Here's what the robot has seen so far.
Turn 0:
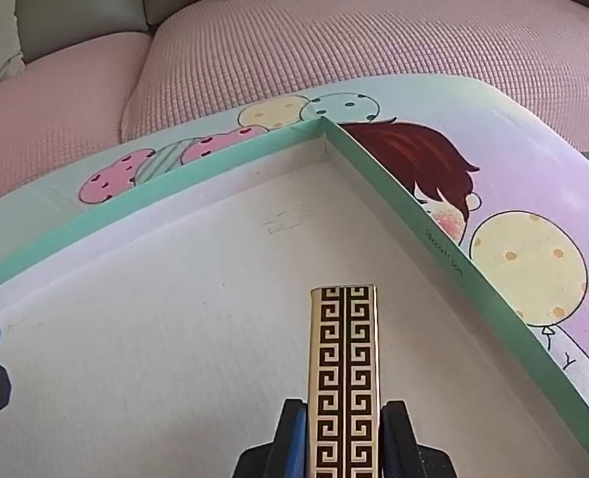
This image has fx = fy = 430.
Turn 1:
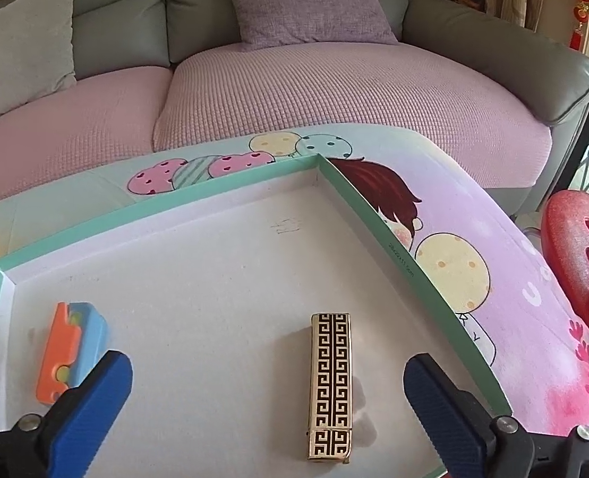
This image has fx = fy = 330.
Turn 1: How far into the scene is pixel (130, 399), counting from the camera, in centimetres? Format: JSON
{"result_cm": 15.1}
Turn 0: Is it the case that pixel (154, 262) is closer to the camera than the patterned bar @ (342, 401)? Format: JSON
{"result": false}
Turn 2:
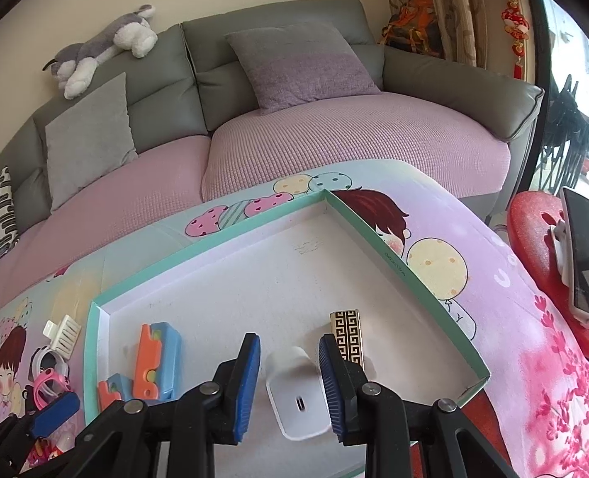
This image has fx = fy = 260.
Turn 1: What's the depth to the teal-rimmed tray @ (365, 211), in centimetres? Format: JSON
{"result_cm": 22.0}
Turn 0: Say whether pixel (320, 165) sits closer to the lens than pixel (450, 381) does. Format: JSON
{"result": false}
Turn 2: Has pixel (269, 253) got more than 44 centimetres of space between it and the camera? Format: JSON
{"result": false}
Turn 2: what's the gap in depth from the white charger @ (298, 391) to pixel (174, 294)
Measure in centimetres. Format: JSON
{"result_cm": 13.1}
